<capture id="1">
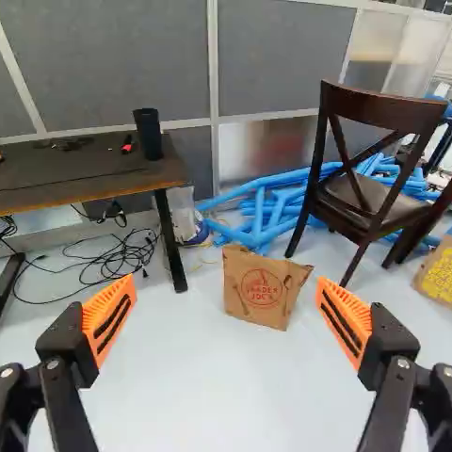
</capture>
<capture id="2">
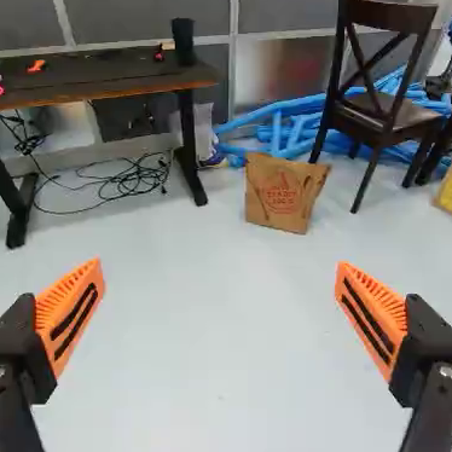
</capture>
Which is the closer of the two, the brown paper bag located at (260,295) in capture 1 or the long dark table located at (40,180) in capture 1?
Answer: That's the long dark table.
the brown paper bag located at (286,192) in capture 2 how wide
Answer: I'd estimate 31.7 cm.
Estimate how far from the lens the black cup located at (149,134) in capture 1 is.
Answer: It's roughly 80.5 cm from the lens.
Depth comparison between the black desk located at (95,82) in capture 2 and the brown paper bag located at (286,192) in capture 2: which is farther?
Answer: That's the brown paper bag.
